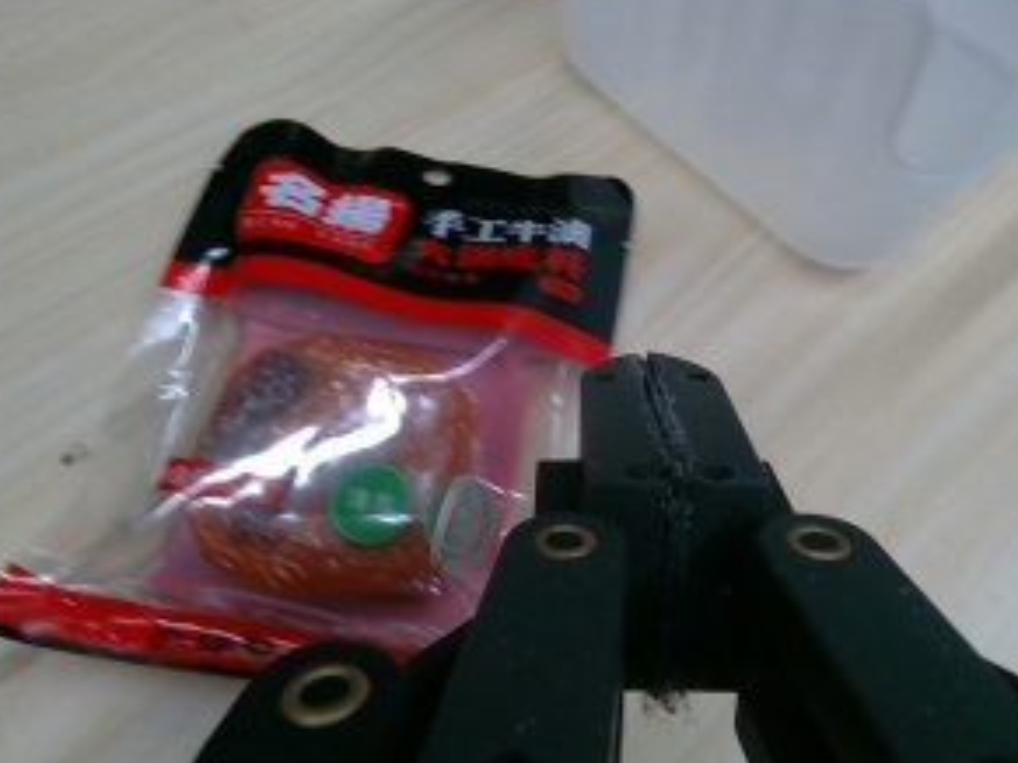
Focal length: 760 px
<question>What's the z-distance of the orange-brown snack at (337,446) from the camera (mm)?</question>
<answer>165</answer>
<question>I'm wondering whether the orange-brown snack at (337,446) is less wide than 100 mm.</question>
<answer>yes</answer>
